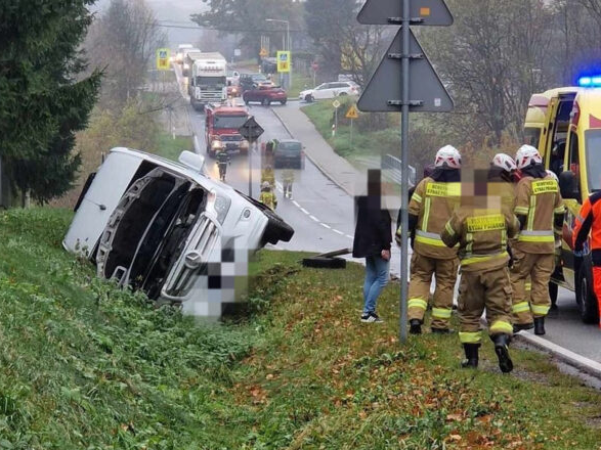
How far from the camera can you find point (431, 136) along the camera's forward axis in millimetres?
50029

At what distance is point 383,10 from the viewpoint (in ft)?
32.7

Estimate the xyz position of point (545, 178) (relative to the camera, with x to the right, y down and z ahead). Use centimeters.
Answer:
(253, -48, 1254)

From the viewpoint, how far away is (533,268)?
41.4ft

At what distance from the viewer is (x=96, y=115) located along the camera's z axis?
64700 mm

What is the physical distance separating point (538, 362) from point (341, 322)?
257cm

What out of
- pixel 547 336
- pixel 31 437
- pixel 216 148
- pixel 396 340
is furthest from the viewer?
pixel 216 148

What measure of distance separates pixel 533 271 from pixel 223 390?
3924 millimetres

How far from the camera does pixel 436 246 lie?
38.8 ft

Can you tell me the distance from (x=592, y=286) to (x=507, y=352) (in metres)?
4.11

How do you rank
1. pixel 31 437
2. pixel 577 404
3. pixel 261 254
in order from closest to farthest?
pixel 31 437 → pixel 577 404 → pixel 261 254

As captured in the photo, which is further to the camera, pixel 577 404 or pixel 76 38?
pixel 76 38

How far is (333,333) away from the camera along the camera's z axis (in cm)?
1171

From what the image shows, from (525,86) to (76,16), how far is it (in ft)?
102

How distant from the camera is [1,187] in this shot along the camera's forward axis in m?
29.3

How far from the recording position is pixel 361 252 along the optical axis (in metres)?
12.6

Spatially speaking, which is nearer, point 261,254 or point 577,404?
point 577,404

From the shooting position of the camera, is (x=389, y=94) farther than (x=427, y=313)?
No

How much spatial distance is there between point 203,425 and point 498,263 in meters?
2.82

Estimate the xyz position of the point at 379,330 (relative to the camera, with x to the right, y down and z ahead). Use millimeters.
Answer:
(768, 1032, 11782)

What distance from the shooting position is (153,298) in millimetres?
14123

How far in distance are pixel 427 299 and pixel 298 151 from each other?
49120 mm

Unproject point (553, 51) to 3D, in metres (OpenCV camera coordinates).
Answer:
(11.74, -8.05, 56.22)
